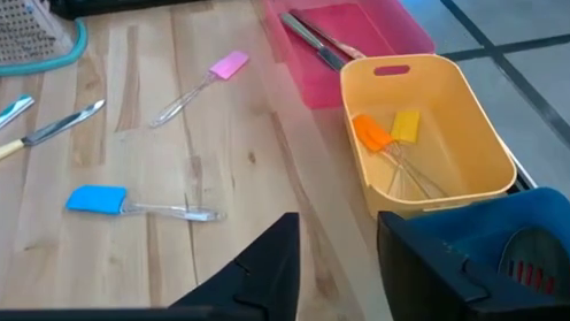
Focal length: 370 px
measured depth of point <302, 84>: 48.8 cm
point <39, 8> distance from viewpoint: 53.1 cm
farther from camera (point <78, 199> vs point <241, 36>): point <241, 36>
